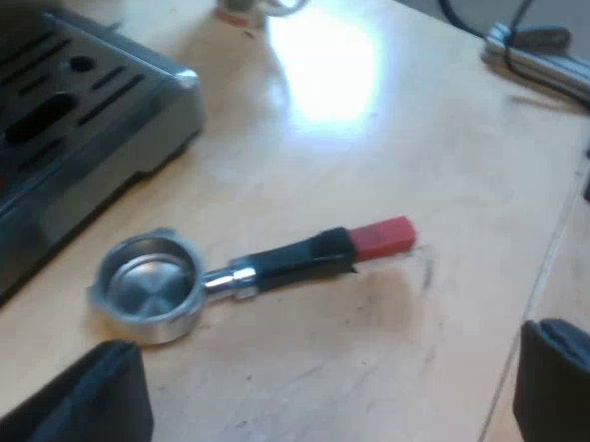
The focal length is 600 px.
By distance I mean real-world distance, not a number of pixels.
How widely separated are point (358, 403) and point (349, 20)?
1.313 ft

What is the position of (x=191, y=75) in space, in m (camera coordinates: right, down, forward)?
(-0.072, -0.101, 0.429)

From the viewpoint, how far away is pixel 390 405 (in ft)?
1.157

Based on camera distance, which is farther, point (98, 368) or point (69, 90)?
point (69, 90)

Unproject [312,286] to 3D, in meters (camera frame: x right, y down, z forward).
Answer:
(0.012, 0.044, 0.398)

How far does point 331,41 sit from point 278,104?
113 mm

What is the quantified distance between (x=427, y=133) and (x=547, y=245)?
5.39 inches

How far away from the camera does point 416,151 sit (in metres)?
0.499

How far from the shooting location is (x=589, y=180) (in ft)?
1.661

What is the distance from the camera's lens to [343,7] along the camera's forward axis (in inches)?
24.47

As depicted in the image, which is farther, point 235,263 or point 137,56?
point 137,56

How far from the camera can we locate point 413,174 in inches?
18.94

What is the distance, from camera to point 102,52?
42.8 cm

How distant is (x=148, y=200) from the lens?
0.424 meters

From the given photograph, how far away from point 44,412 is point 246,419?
271mm

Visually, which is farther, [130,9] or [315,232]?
[130,9]

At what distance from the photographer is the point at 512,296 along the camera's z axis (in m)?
0.417

